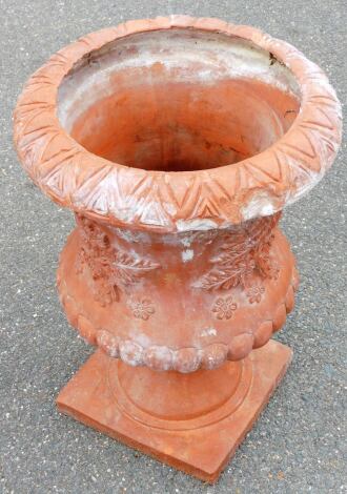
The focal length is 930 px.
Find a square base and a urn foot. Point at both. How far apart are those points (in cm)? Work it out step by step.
Square base: pixel (168, 441), depth ≈ 184.1 cm
Urn foot: pixel (177, 406), depth ≈ 186.5 cm
Offset in the image plane ≈ 6.9 cm
Depth offset = 186.5 - 184.1 = 2.4 cm
Straight-line distance = √(offset in the image plane² + depth offset²) = √(6.9² + 2.4²) = 7.3 cm
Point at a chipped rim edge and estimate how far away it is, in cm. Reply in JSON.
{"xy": [238, 173], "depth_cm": 141.6}
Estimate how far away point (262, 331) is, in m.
1.65
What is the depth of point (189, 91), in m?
1.77
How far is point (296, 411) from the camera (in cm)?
194.1
